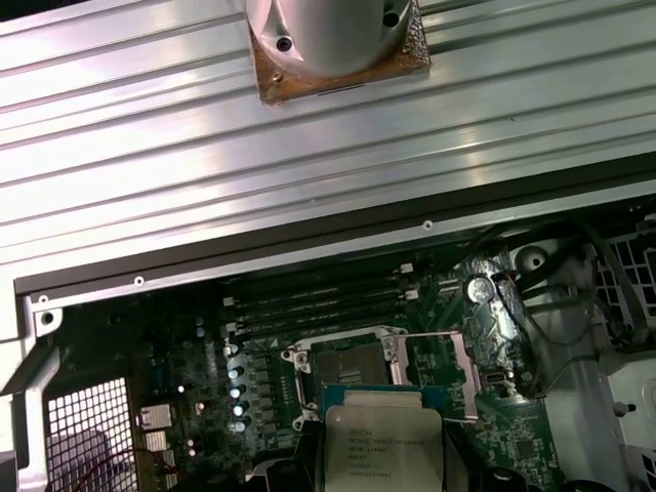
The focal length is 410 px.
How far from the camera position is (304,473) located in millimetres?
111

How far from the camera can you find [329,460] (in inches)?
5.32

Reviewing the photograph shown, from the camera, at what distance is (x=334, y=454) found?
13.6 centimetres

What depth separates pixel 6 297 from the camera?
18.6cm
